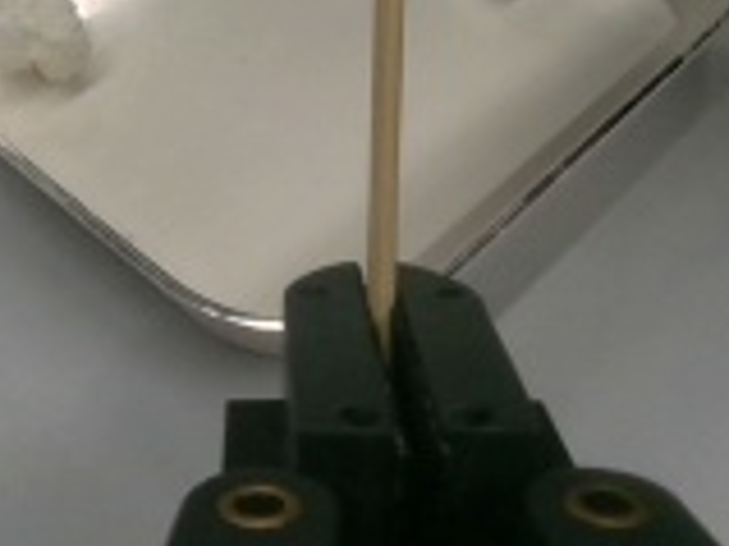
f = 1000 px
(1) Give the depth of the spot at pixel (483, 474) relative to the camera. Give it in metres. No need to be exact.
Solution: Somewhere near 0.08m.
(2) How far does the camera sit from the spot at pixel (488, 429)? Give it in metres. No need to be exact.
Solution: Roughly 0.08m.
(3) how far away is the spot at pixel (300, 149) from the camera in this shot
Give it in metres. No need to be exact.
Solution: Maybe 0.19m.
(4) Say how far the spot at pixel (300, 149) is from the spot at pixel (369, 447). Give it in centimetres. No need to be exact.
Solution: Roughly 12cm in a straight line.
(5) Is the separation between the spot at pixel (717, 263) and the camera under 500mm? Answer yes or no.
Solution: Yes.
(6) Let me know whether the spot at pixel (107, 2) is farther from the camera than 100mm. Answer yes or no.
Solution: Yes.
